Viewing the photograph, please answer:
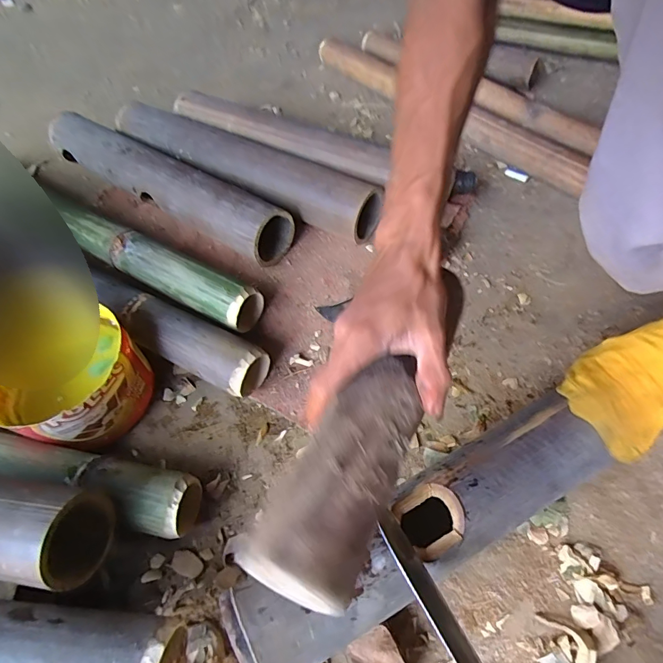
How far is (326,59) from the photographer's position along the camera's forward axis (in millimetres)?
867

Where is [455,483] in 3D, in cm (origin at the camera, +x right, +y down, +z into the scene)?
(10.5, 12.9, 36.1)

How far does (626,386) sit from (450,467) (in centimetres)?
17.0

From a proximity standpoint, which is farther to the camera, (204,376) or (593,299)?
(593,299)

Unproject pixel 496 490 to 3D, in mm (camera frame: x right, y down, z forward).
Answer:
(139, 133, 358)

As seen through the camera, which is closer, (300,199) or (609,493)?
(609,493)

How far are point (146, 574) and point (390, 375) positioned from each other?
338 millimetres

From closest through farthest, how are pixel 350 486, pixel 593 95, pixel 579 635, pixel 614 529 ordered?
pixel 350 486 → pixel 579 635 → pixel 614 529 → pixel 593 95

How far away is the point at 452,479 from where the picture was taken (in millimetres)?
365

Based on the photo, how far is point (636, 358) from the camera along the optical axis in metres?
0.384

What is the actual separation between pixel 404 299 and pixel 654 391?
0.252 metres

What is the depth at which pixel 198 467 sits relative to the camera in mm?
481

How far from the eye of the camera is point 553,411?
1.306 ft

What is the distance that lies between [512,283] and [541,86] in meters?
0.487

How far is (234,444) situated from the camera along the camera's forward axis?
494mm

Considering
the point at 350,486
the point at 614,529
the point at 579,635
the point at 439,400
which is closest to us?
the point at 350,486

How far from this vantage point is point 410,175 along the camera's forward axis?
30.4cm

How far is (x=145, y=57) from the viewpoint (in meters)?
0.950

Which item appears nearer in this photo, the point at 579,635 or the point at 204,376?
the point at 579,635

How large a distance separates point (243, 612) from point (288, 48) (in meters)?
1.056

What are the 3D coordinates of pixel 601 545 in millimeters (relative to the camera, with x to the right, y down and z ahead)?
(264, 209, 417)

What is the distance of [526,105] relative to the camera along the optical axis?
703 mm

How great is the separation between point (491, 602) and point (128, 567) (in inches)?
14.08
